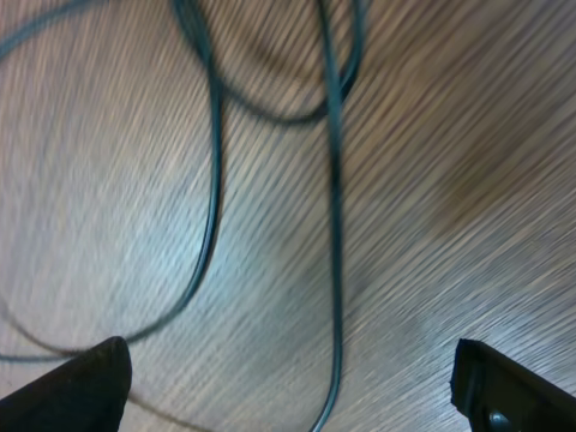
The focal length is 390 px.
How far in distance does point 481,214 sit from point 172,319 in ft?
0.43

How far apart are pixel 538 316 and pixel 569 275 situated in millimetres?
16

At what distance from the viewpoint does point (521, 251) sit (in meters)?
0.11

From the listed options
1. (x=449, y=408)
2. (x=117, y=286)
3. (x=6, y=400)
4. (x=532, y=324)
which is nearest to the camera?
(x=6, y=400)

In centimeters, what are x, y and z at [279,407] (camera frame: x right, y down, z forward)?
(-0.4, 8.3, 16.8)

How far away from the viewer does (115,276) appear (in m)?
0.17

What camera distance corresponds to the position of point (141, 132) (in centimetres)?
14.1

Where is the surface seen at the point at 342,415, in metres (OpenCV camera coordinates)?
(0.022, 0.081, 0.157)

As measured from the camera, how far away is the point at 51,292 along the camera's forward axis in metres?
0.20

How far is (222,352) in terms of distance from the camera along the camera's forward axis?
0.17 meters

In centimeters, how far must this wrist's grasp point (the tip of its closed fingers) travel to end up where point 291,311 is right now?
5.2

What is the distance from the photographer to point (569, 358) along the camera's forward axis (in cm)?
11.5

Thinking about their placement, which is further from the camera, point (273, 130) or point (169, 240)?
point (169, 240)

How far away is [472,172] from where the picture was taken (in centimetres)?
10.6

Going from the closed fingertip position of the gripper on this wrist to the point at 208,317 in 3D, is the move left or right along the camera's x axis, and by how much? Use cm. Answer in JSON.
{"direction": "left", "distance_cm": 3.5}

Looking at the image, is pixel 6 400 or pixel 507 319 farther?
pixel 507 319

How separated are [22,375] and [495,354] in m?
0.27

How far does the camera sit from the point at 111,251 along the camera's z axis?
0.556ft

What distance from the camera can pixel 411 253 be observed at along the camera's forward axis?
12.1 cm

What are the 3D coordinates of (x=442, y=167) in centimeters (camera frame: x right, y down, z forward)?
(4.4, -1.4, 10.9)

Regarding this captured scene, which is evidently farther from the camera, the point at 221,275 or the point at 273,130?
the point at 221,275

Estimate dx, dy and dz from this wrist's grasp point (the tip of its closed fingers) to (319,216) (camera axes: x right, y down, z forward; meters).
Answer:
(0.008, -0.035, 0.033)

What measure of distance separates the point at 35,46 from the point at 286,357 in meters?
0.15

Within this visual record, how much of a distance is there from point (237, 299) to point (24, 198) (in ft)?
0.36

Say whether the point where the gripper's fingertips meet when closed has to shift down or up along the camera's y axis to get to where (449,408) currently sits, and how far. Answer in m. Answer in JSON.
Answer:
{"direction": "down", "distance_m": 0.034}

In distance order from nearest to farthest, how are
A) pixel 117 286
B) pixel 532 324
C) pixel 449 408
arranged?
pixel 532 324
pixel 449 408
pixel 117 286
